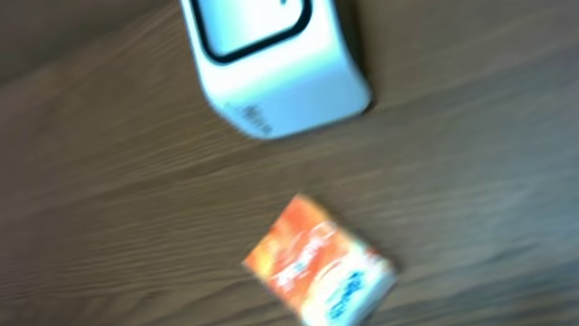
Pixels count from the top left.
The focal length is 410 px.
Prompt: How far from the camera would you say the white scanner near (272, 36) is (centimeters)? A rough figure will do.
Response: 21 cm.

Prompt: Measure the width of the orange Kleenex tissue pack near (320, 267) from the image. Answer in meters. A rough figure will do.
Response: roughly 0.05 m

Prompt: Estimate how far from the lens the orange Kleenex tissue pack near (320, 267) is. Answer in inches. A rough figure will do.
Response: Depth: 8 in.

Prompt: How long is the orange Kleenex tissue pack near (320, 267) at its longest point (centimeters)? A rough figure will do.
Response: 7 cm.

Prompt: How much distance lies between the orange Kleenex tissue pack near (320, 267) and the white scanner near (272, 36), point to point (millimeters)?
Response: I'd say 125 mm.

